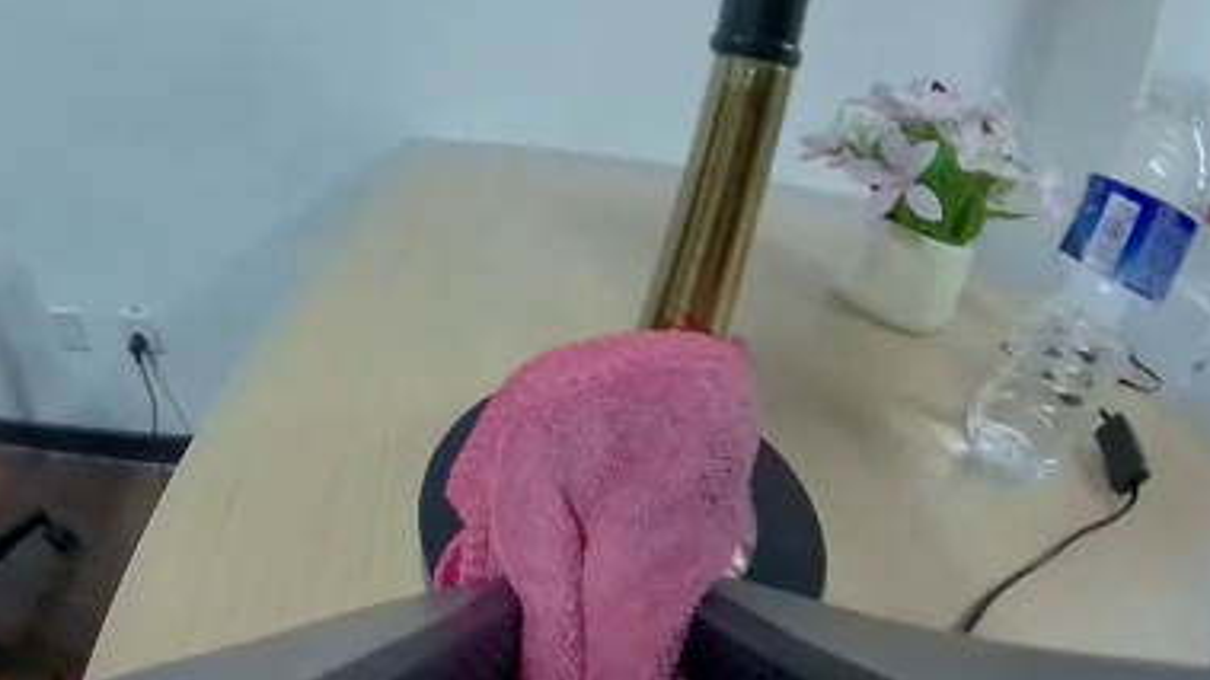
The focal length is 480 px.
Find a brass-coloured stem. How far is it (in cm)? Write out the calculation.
Position in the image: (694, 285)
Opposite edges: (681, 187), (758, 208)
Size in pixels = sqrt((758 - 681)^2 + (208 - 187)^2) = 80 px
Real size ≈ 1.6 cm
Depth = focal length * real size / size in pixels = 480 * 1.6 / 80 = 9.6 cm
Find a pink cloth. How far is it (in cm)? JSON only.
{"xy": [601, 474], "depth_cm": 9.7}
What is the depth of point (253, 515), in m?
0.140
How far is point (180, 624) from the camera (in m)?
0.103
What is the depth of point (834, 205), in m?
0.738
